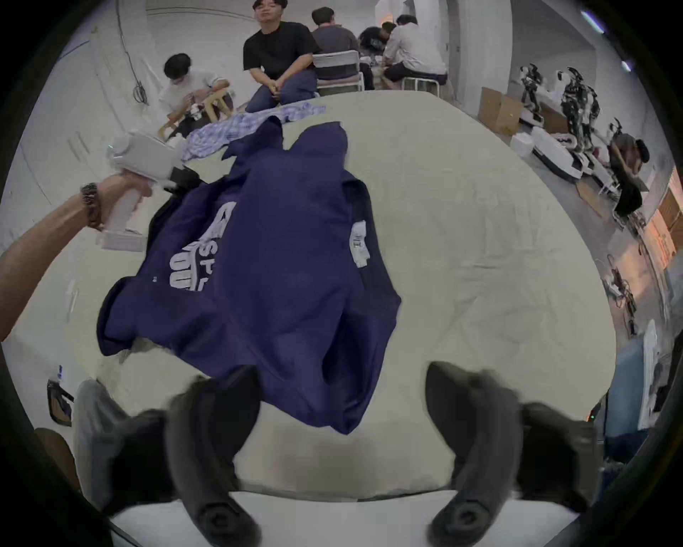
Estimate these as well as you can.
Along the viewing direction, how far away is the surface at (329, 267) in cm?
20.2 centimetres

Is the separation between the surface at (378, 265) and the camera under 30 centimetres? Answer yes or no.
Yes

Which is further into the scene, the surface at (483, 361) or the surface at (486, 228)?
The surface at (486, 228)

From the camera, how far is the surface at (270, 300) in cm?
18.8 centimetres

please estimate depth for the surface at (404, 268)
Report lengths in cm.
19.5 centimetres

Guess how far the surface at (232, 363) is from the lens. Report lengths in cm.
16.2 centimetres

